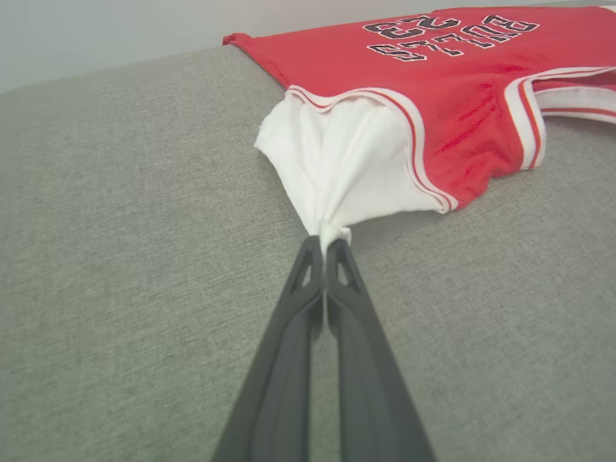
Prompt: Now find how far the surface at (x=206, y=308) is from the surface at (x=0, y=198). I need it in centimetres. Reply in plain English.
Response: The surface at (x=206, y=308) lies at a distance from the surface at (x=0, y=198) of about 16.5 centimetres.

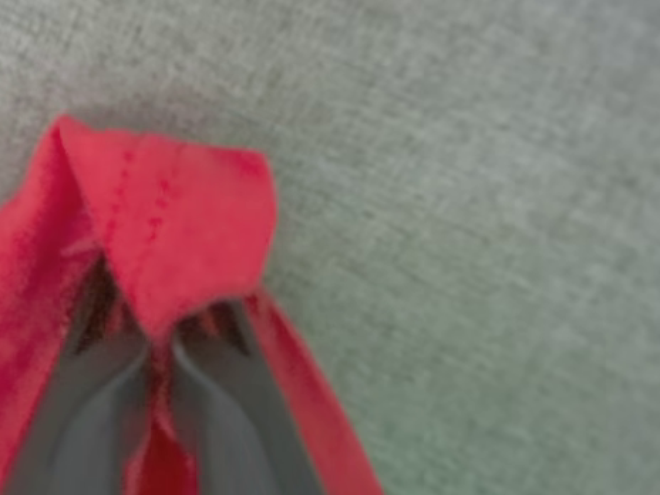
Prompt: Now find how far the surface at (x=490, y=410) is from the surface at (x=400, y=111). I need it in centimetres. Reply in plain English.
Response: The surface at (x=490, y=410) lies at a distance from the surface at (x=400, y=111) of about 4.8 centimetres.

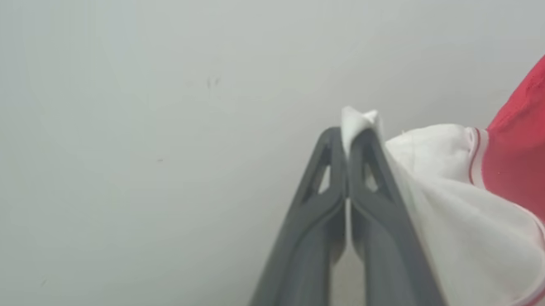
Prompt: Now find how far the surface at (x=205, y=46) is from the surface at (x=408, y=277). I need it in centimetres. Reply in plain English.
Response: The surface at (x=205, y=46) lies at a distance from the surface at (x=408, y=277) of about 58.8 centimetres.

